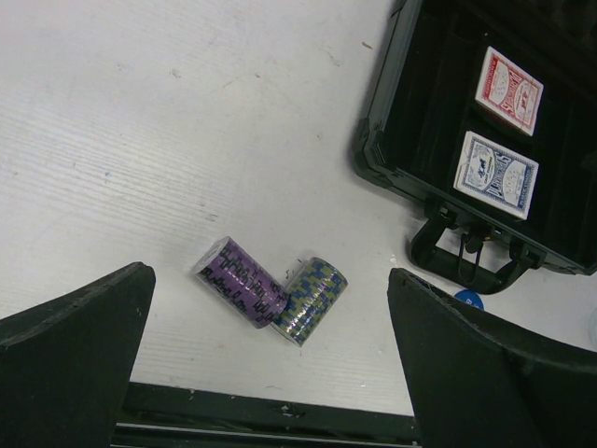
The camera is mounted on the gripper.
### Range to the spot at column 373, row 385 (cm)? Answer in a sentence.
That's 38.9 centimetres.

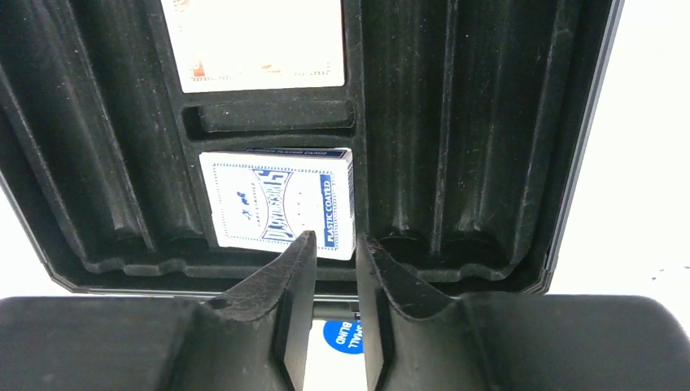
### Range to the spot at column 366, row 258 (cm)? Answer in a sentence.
That's 10.9 centimetres.

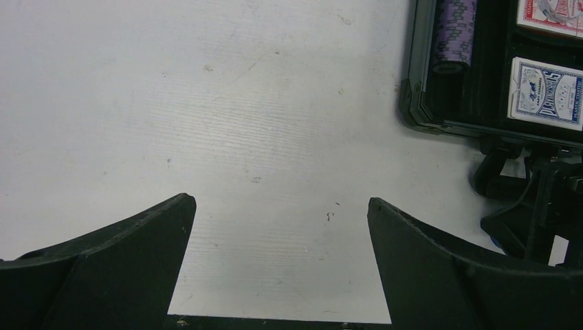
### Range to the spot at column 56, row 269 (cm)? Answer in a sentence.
That's 6.3 centimetres.

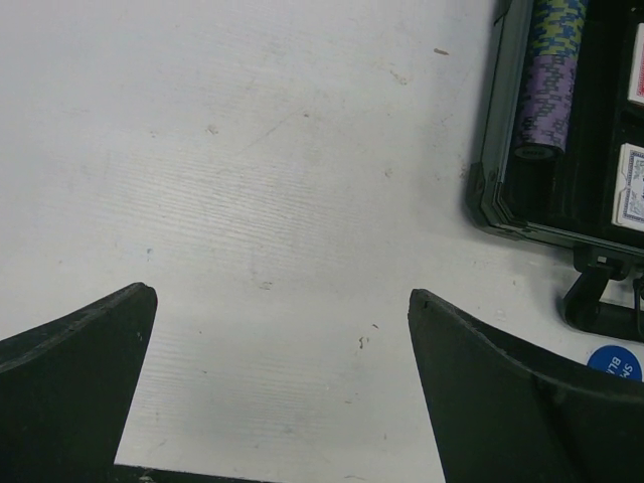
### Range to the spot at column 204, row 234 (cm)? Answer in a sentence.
That's 31.1 centimetres.

